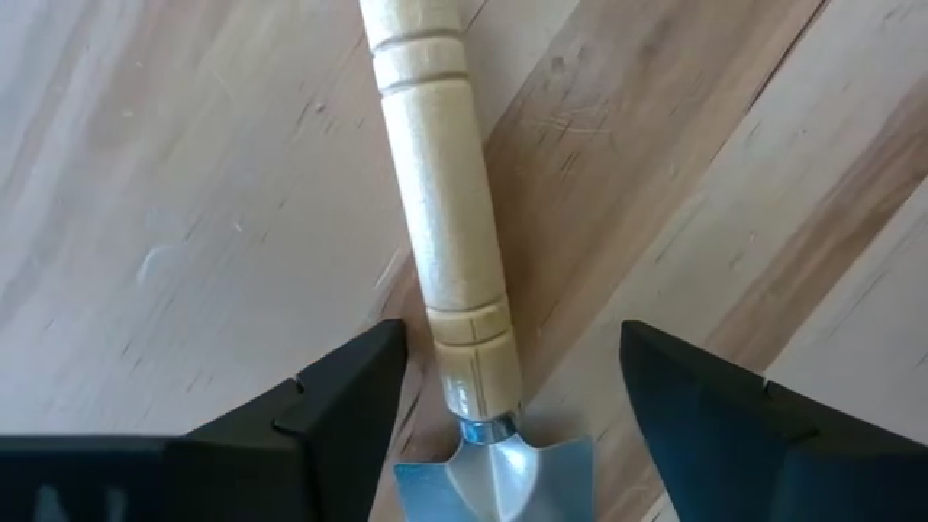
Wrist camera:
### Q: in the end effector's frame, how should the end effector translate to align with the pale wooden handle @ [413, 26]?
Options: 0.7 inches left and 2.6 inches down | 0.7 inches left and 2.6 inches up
0.7 inches left and 2.6 inches up

